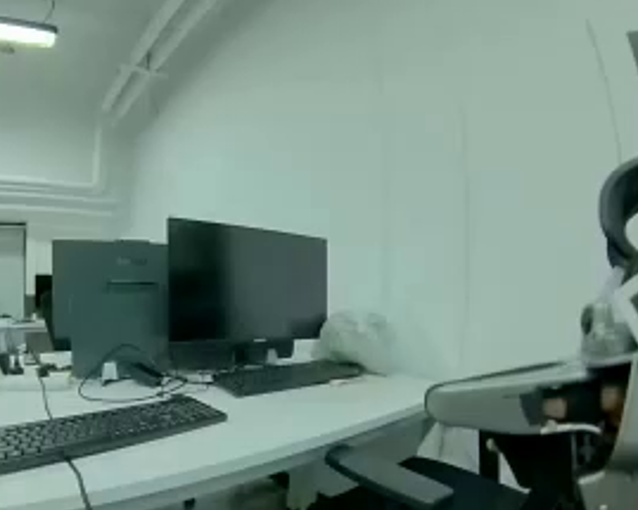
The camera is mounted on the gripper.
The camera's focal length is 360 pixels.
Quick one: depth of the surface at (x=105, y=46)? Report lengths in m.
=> 2.72 m
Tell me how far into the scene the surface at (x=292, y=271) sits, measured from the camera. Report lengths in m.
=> 1.23 m
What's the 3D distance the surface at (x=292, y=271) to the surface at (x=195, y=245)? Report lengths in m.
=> 0.37 m
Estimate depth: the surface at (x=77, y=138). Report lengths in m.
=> 3.02 m
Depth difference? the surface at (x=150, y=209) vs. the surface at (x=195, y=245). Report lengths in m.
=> 2.02 m
